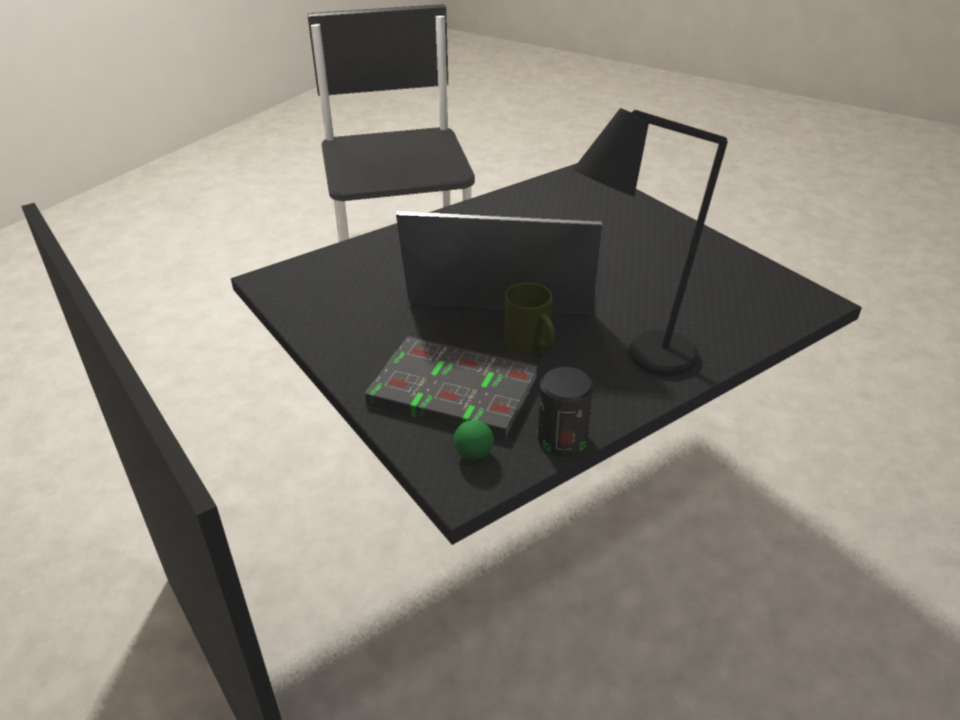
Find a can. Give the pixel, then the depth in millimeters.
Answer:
(564, 410), 1118 millimeters

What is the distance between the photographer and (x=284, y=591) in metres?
1.844

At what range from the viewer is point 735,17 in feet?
13.706

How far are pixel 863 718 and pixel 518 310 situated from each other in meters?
1.080

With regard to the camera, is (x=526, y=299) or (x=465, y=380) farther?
(x=526, y=299)

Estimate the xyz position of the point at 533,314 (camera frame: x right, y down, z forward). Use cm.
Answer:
(8.6, -7.3, 131.2)

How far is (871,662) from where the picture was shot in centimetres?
169.6

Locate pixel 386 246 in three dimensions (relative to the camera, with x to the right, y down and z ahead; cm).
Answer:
(-18.7, -22.8, 164.3)

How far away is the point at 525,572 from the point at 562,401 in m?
0.884

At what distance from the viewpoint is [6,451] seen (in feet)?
7.227

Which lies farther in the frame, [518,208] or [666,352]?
[518,208]

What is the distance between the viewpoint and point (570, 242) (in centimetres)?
132.2

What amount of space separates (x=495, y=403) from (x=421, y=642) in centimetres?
75.2

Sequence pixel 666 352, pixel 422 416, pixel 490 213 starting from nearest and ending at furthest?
pixel 422 416, pixel 666 352, pixel 490 213

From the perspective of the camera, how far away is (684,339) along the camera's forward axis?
136.2cm

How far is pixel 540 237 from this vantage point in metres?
1.321

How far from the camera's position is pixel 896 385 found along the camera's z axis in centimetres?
239.3

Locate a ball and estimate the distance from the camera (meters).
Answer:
(473,440), 1.133 meters

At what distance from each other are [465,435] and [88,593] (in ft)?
3.906
